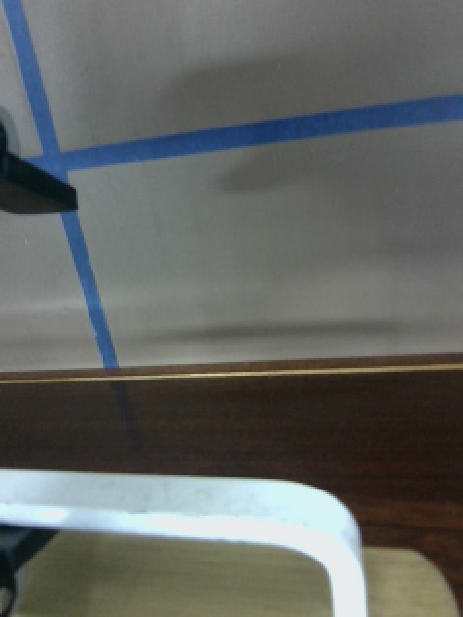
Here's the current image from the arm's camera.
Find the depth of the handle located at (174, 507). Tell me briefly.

Maybe 5.2 in.

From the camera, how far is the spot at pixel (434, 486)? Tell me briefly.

It's roughly 6.2 in from the lens.

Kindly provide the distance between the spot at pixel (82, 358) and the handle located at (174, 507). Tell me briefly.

Close to 6.8 in.

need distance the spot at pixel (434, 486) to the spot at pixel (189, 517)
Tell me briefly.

It's about 3.5 in.

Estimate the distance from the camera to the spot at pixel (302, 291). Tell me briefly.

Maybe 9.4 in.

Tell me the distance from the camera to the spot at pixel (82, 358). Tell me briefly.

It's roughly 11.2 in from the lens.

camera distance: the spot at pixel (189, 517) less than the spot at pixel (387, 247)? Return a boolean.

true

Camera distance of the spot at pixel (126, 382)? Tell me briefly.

I'd say 10.5 in.

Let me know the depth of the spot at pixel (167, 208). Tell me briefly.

It's about 9.2 in away.

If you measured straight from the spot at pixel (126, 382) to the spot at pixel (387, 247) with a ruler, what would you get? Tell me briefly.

Roughly 6.4 in.

